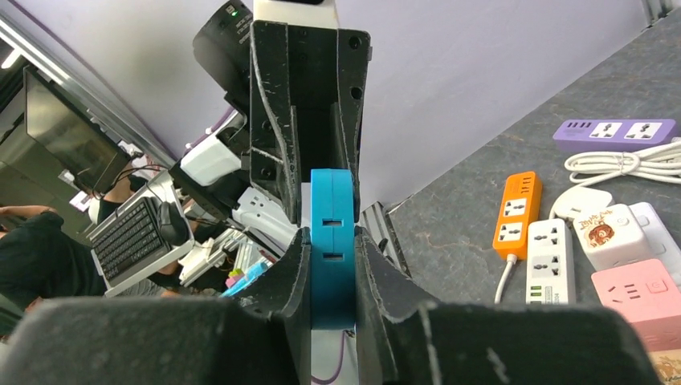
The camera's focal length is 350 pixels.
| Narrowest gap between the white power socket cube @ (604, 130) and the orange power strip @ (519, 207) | 0.099 metres |
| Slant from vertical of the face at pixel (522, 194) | 88° |
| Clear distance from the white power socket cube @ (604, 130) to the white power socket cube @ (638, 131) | 0.021 metres |
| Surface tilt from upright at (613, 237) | 85° |
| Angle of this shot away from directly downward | 65° |
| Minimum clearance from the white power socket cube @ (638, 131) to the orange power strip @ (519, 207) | 0.126 metres |
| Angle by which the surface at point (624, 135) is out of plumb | 88° |
